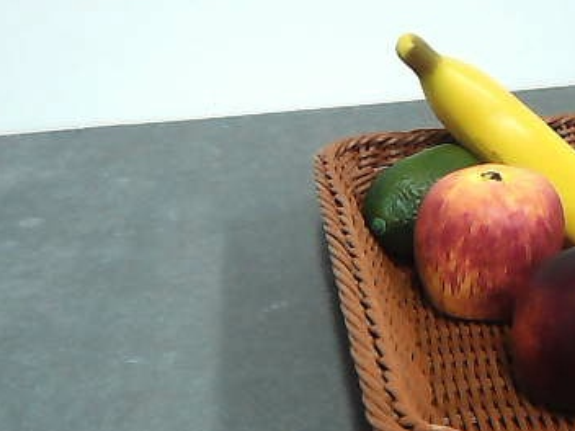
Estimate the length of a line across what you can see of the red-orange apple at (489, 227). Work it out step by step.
Real span ≈ 7.2 cm
Endpoints: (477, 318), (498, 165)
Span in the image = √((498 − 477)² + (318 − 165)²) = 154 px
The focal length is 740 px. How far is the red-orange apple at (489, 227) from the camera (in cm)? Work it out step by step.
Distance from the camera = focal length × real span / span in the image = 740 × 7.2 / 154 = 34.6 cm
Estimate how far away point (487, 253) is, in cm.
32.6
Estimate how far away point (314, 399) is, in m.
0.334
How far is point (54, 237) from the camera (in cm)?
49.3
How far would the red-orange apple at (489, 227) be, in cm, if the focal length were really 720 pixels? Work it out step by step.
Distance from the camera = focal length × real span / span in the image = 720 × 7.2 / 154 = 33.7 cm
